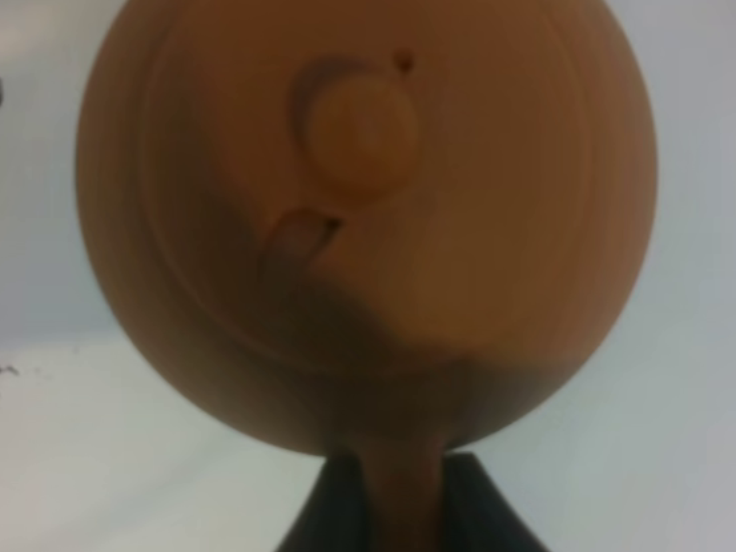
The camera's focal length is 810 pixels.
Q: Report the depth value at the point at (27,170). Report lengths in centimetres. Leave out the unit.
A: 18.9
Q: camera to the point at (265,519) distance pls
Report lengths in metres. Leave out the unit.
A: 0.292
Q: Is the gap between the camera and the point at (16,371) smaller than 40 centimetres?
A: Yes.
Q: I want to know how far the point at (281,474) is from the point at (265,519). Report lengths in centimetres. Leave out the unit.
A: 2.1
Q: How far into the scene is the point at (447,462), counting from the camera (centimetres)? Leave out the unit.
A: 11.1
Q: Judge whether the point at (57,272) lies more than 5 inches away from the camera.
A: Yes.
